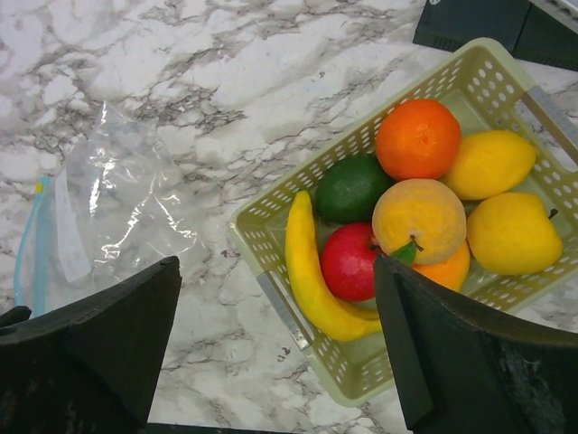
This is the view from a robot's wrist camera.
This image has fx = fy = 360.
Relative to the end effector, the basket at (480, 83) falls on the right.
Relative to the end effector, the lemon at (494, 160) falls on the right.
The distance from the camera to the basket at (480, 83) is 34.3 cm.
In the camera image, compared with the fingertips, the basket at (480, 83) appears higher.
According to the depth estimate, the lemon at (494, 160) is 32.1 cm from the camera.
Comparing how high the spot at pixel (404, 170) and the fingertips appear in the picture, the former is higher.
